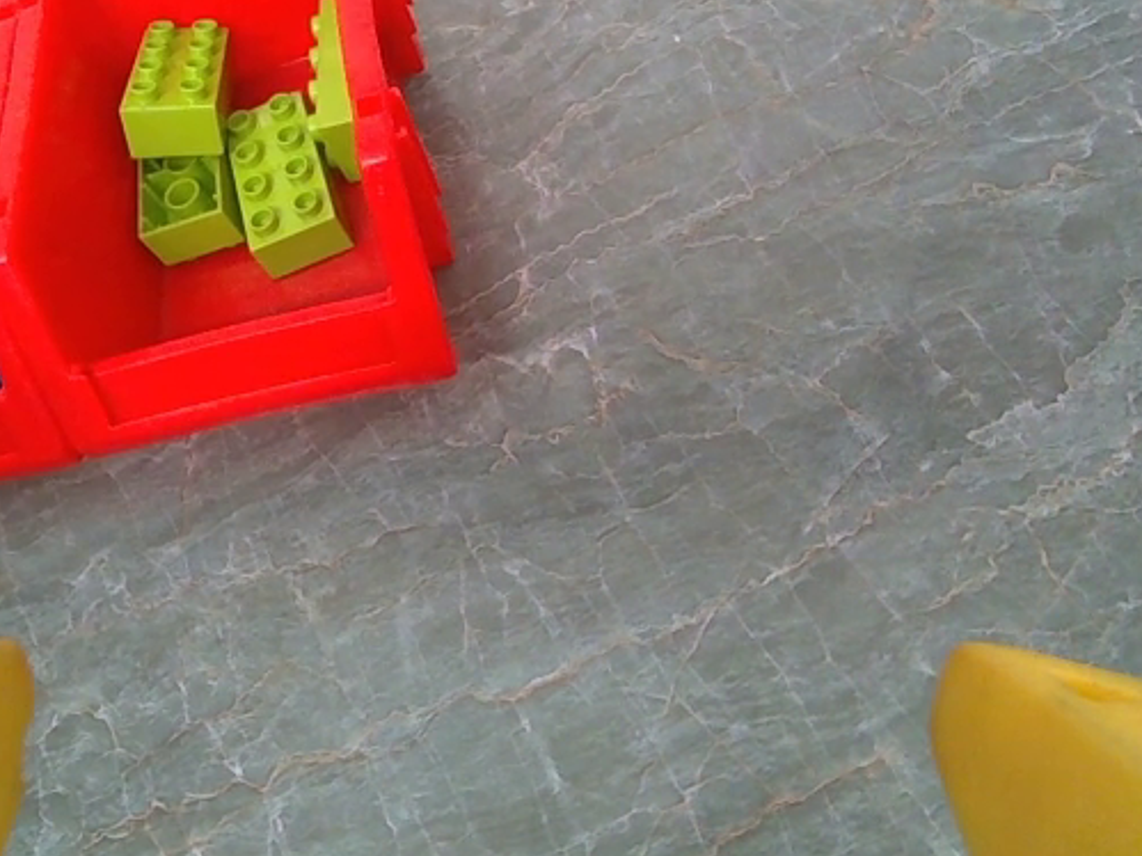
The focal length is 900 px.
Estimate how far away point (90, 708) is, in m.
0.267
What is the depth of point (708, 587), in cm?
24.0
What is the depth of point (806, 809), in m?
0.212
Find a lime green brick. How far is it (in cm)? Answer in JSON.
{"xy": [294, 225], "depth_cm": 30.2}
